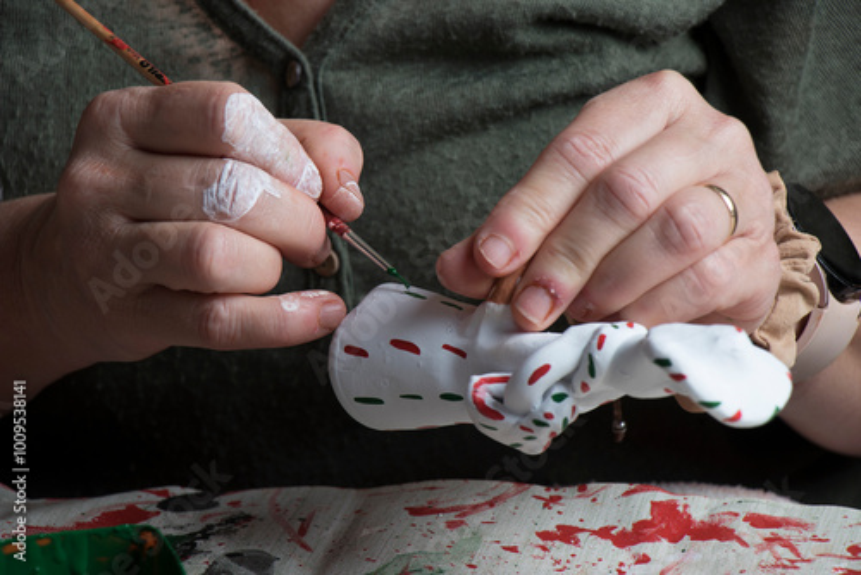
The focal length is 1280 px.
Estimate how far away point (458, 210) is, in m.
0.63
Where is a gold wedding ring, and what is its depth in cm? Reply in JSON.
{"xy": [729, 207], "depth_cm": 48.9}
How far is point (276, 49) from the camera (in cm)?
60.6
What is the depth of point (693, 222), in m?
0.47
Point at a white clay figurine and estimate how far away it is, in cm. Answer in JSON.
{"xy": [532, 367], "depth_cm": 44.6}
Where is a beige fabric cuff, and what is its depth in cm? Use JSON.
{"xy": [791, 281], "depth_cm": 54.5}
